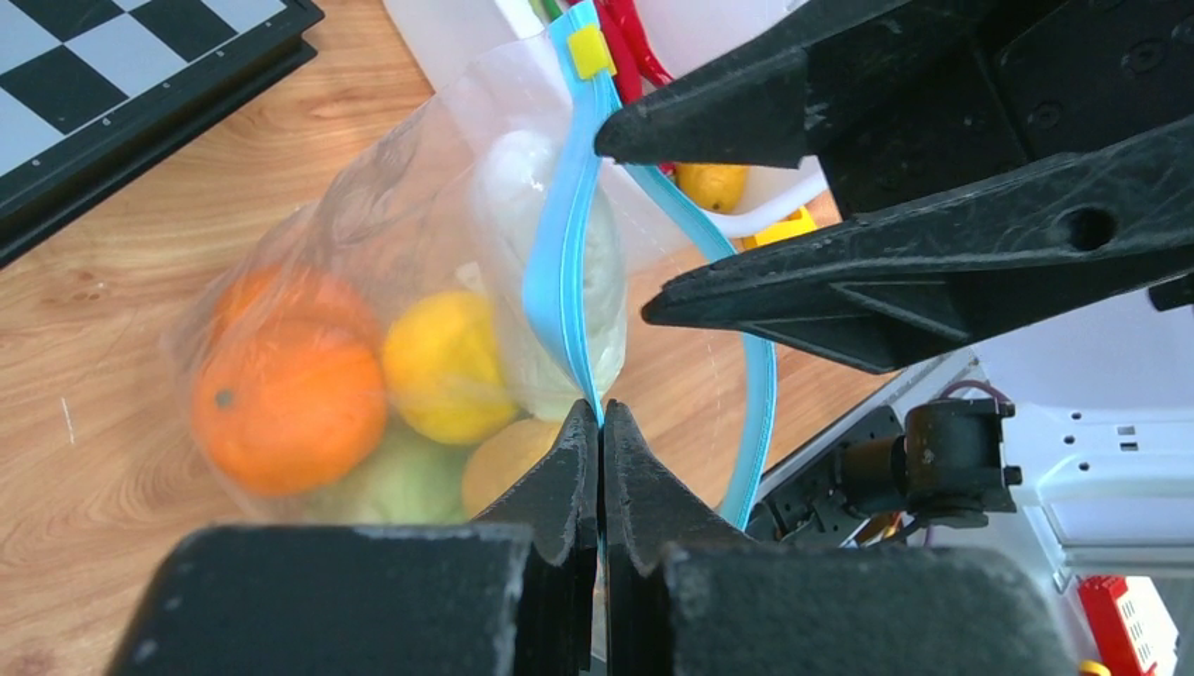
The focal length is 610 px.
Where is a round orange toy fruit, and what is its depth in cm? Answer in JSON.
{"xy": [287, 404], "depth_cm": 23.3}
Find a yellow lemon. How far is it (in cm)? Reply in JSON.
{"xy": [710, 183], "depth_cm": 46.2}
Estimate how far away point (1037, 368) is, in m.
0.691
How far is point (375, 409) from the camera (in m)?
0.250
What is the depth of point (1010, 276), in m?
0.128
